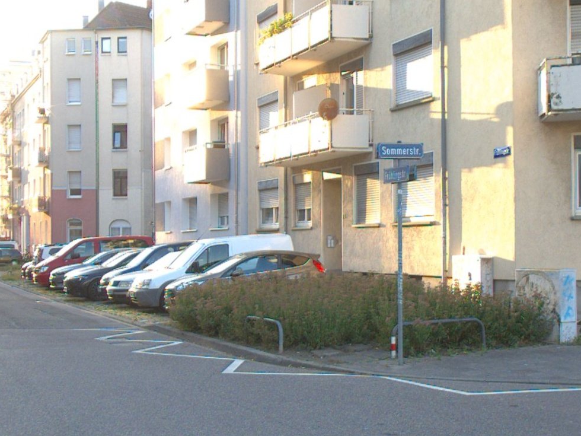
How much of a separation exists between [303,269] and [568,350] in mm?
7021

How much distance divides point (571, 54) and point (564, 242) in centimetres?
527

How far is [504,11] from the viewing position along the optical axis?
66.3 ft

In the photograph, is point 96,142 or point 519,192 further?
point 96,142

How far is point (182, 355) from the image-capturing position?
14166 millimetres

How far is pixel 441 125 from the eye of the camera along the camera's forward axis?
22.5 metres

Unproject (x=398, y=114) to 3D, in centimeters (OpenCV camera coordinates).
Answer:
(274, -252, 2437)

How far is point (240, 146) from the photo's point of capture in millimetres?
34910

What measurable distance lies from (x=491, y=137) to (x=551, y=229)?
2.40 meters

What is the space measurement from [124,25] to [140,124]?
8.60m

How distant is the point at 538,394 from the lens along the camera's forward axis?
33.1ft

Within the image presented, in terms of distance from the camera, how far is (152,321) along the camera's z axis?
817 inches

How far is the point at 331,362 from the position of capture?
43.0 feet

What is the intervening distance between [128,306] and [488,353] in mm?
13887

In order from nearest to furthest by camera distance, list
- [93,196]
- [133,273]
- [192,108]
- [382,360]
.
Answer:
[382,360], [133,273], [192,108], [93,196]

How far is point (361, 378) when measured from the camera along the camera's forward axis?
1147 cm

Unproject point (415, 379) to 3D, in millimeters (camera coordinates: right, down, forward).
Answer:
(1501, 1852, 11463)

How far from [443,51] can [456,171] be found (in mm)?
2712

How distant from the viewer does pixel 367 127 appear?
25584 mm

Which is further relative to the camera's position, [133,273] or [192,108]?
[192,108]

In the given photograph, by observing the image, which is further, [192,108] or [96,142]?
[96,142]

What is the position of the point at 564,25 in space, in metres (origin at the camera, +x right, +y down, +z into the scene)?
(5.60, -3.76, 19.56)

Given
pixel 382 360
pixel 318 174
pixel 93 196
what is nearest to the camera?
pixel 382 360
